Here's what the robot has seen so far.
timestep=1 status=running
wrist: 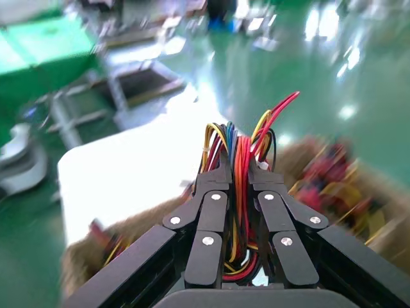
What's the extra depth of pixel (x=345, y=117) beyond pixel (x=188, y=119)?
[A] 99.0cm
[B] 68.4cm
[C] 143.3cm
A
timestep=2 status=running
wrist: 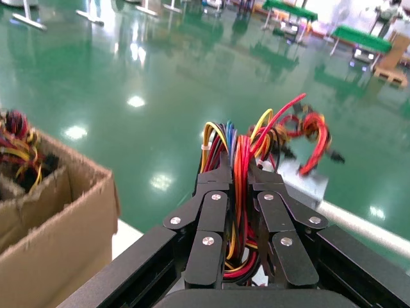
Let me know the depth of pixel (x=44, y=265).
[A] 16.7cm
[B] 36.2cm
B
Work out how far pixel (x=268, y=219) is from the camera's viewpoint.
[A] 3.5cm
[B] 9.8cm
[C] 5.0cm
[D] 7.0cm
B
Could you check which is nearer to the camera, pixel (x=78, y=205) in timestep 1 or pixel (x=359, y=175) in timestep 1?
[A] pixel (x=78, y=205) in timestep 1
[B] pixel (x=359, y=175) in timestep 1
B
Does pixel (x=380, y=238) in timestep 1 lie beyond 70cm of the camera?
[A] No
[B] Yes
A
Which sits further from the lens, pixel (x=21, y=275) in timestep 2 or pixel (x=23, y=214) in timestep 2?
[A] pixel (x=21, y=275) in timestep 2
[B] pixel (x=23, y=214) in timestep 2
B
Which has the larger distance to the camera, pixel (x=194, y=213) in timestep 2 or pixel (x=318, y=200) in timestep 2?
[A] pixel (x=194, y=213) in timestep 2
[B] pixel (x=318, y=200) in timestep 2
B
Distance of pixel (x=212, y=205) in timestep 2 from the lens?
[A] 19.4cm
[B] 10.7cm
B
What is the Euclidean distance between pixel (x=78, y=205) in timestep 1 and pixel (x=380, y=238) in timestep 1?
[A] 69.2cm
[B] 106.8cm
A
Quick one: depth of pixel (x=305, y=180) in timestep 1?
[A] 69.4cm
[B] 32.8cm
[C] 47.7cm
B
